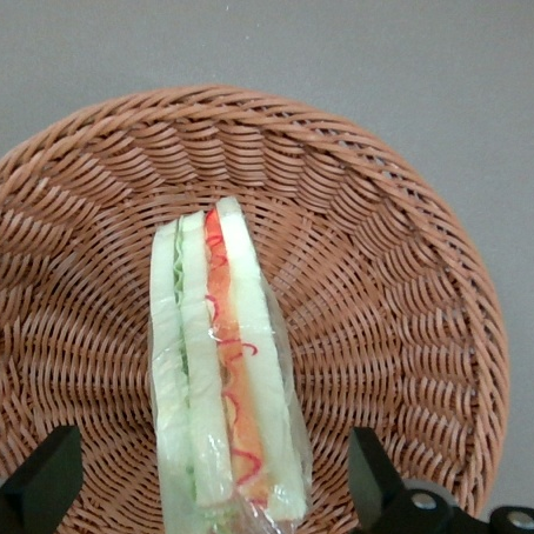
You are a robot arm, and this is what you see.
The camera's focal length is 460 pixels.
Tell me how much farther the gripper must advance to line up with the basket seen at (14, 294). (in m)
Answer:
~0.090 m.
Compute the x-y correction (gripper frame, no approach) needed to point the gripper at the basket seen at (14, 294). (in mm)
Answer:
Left: 116 mm, up: 35 mm.
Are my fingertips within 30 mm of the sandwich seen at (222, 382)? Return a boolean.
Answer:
True
